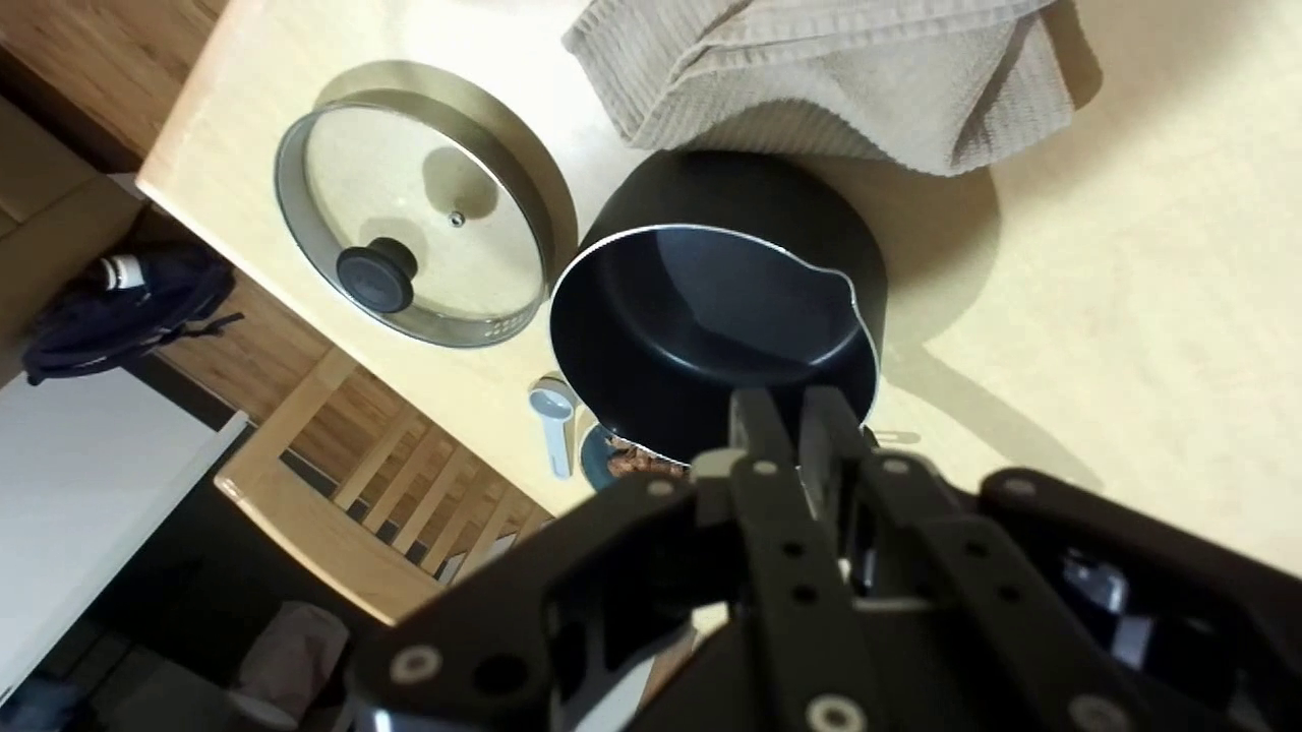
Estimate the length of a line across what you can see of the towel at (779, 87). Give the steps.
Real size ≈ 24.4 cm
Opposite edges: (594, 87), (1066, 87)
Apparent size = 1066 − 594 = 472 px
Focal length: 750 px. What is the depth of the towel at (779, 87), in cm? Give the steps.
Depth = focal length × real size / apparent size = 750 × 24.4 / 472 = 38.8 cm
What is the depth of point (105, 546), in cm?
208.1
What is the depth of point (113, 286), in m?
1.717
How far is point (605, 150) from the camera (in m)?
0.466
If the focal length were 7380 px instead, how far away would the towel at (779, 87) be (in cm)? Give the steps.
Depth = focal length × real size / apparent size = 7380 × 24.4 / 472 = 381.5 cm
